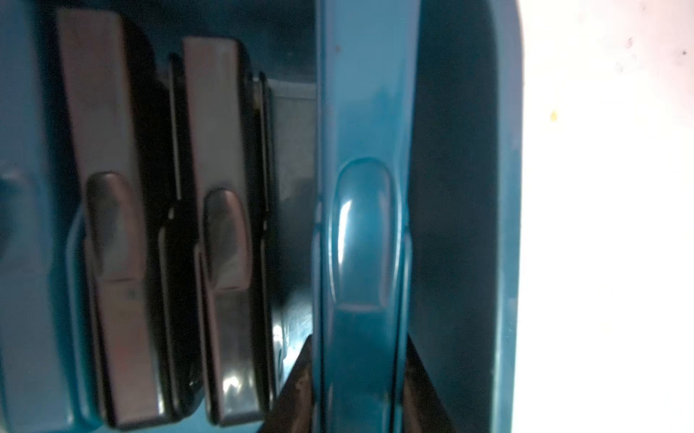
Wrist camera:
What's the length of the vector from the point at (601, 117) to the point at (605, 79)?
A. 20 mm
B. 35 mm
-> A
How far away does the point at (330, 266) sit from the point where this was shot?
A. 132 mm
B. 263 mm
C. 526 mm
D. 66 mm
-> D
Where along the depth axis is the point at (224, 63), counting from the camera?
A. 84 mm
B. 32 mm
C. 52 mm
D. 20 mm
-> A
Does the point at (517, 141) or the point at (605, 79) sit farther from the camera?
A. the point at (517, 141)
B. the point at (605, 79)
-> B
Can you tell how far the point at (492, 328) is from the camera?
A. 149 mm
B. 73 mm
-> B
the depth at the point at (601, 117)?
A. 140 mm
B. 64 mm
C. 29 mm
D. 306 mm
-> A
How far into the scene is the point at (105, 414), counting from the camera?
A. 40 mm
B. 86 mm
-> B
